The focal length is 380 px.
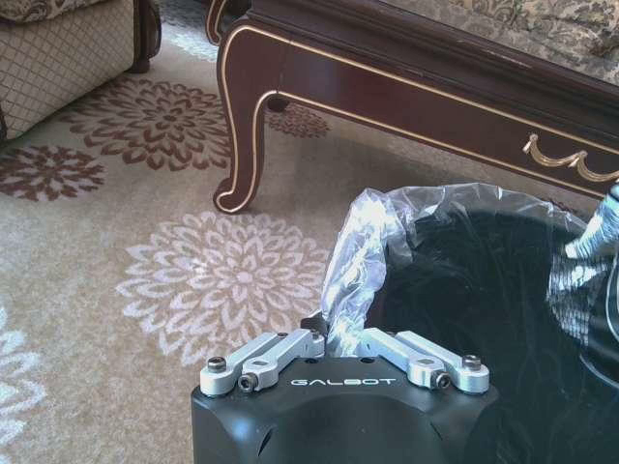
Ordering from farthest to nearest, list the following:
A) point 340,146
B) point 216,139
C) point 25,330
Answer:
point 340,146 → point 216,139 → point 25,330

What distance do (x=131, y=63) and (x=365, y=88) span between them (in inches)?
36.40

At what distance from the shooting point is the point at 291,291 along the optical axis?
765 mm

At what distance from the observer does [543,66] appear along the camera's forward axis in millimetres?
618

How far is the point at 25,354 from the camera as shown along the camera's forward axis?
530 mm

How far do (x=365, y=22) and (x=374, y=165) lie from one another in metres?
0.72

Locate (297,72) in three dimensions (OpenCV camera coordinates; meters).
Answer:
(-0.024, -0.298, 0.686)

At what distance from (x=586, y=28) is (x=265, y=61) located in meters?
2.03

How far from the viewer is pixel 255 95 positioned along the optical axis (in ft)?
2.36

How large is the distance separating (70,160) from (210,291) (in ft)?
1.61

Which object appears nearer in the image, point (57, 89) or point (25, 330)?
point (25, 330)

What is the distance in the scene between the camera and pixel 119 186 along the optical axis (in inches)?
33.69

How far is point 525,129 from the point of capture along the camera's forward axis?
2.348ft

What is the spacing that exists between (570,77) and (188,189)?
79.4 centimetres

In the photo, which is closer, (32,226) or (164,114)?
(32,226)

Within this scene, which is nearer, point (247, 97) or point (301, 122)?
point (247, 97)

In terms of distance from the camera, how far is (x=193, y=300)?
68.1 cm

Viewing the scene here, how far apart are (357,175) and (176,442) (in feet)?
3.00

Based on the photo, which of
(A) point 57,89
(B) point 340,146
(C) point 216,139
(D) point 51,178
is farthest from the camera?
(B) point 340,146

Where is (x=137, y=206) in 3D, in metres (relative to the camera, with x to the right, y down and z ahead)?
(-0.374, -0.069, 0.824)

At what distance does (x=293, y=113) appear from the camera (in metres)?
1.45

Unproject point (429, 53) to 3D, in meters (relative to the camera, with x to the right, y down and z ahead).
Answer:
(0.202, -0.312, 0.639)

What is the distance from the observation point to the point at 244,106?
735 mm
